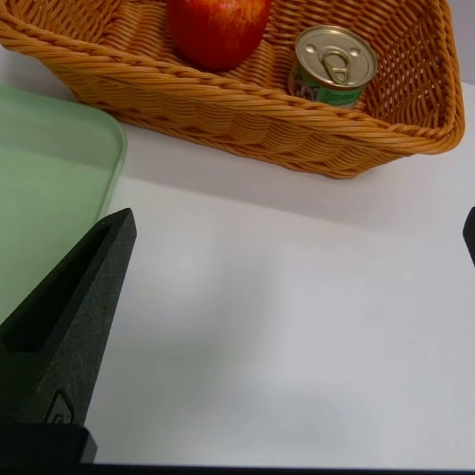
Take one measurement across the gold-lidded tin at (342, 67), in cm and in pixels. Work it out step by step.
Physical span ~ 6.3 cm
Endpoints: (295, 56), (374, 75)
Span in pixels = sqrt((374 - 295)**2 + (75 - 56)**2) = 81 px
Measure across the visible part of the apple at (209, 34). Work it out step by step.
Physical span ~ 6.8 cm
Endpoints: (172, 34), (262, 34)
Span in pixels = 262 - 172 = 90 px
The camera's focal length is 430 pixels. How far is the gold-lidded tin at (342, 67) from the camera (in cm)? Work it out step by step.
Depth = focal length * physical span / span in pixels = 430 * 6.3 / 81 = 33.4 cm
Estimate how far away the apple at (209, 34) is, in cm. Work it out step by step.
Depth = focal length * physical span / span in pixels = 430 * 6.8 / 90 = 32.5 cm
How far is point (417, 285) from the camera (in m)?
0.312
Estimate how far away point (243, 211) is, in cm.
30.8
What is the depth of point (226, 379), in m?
0.251
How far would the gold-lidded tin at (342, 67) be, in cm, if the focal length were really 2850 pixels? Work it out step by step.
Depth = focal length * physical span / span in pixels = 2850 * 6.3 / 81 = 221.7 cm
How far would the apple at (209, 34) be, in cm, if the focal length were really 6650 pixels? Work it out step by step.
Depth = focal length * physical span / span in pixels = 6650 * 6.8 / 90 = 502.4 cm
